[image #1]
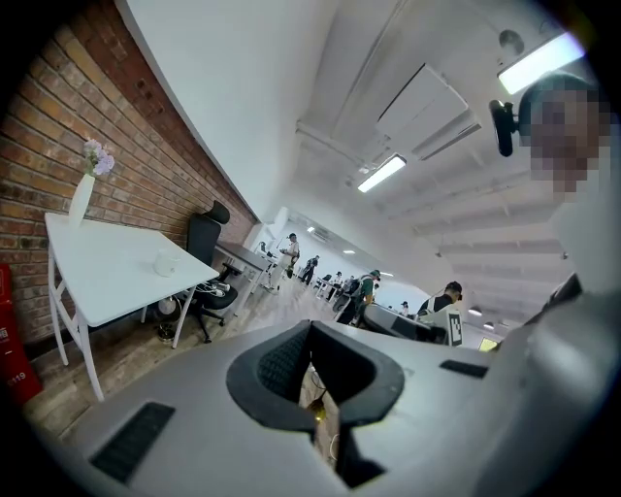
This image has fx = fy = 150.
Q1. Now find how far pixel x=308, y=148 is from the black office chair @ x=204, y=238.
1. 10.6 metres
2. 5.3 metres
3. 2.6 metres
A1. 3

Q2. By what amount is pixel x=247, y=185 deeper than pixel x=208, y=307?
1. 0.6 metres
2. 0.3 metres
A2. 1

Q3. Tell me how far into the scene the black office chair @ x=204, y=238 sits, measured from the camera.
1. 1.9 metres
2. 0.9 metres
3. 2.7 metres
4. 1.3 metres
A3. 4

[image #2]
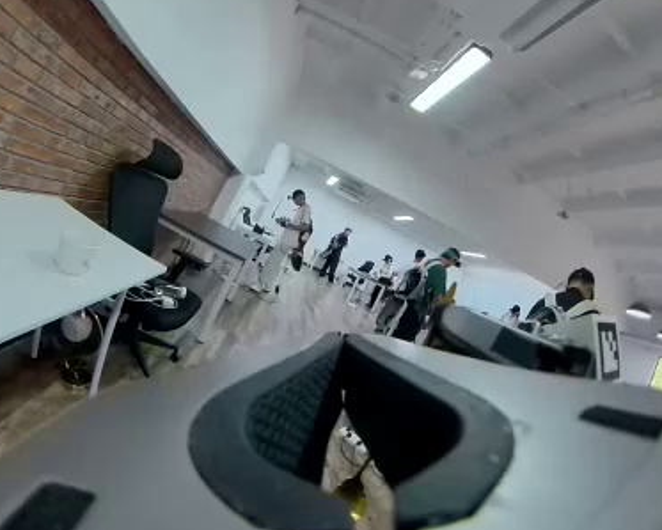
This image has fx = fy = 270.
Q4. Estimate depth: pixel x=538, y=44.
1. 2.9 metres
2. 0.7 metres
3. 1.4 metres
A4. 3

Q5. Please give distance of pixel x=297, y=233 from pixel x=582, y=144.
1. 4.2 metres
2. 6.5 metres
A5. 1

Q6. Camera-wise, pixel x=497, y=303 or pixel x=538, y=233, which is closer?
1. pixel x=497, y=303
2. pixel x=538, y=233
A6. 2

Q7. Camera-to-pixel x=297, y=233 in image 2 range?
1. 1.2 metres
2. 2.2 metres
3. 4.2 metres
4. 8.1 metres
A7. 3

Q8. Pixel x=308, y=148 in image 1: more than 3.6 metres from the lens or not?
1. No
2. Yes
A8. 1

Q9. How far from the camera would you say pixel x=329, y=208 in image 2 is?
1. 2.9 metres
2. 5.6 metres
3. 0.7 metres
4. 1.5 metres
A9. 2

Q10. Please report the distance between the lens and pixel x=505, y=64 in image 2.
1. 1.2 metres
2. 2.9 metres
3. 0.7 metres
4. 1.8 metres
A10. 4

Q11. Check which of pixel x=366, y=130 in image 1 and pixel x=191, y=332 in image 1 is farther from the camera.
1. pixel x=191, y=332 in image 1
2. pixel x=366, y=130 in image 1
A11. 2

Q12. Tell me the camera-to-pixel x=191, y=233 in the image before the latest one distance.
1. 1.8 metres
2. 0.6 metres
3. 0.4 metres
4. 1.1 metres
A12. 4

